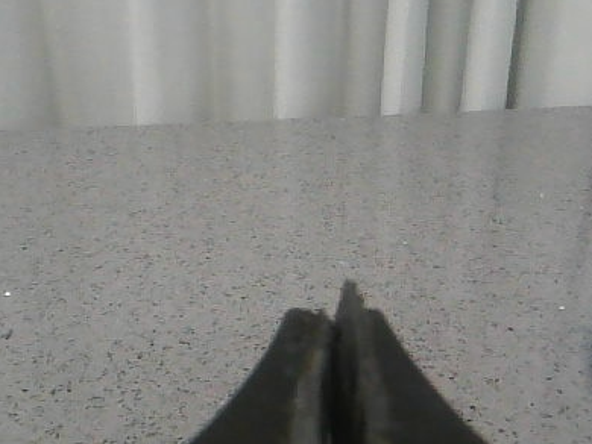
<question>Compare the depth of point (536, 405) and point (237, 158). Which is farther?</question>
<answer>point (237, 158)</answer>
<question>What is the depth separation between point (521, 422) and point (114, 228), the farther of the two, in centimeters? Digits only.</question>
<answer>17.7</answer>
<question>What's the range from the camera to point (444, 121), in centimeters? Digits only.</question>
<answer>72.3</answer>
<question>Tell me how far into the scene point (167, 176) sits, measured from the camera. In centimeters, please. Digits only.</question>
<answer>60.2</answer>
<question>Estimate depth: point (547, 117). In centimeters, please. Digits only.</question>
<answer>73.6</answer>
<question>In three-dimensional space, how far apart are point (237, 158) and point (114, 228), in centimeters? Digits only.</question>
<answer>14.8</answer>
